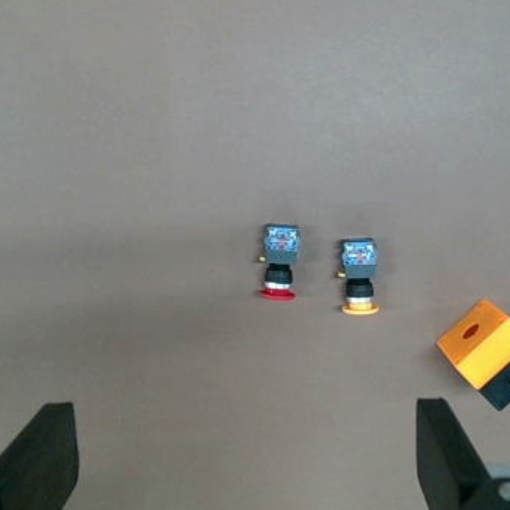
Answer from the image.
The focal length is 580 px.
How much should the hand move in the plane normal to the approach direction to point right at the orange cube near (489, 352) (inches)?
8.3 inches right and 5.2 inches down.
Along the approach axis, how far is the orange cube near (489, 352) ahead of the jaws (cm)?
Approximately 37.5 centimetres.
